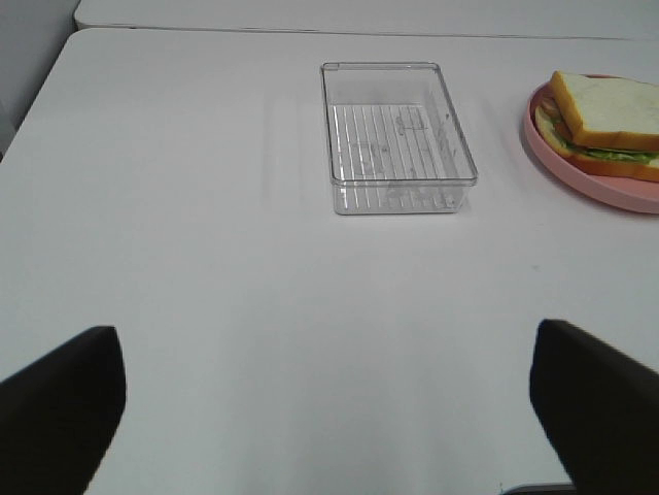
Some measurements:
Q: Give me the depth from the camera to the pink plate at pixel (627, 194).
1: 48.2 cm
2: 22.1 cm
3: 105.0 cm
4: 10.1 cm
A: 1: 48.2 cm
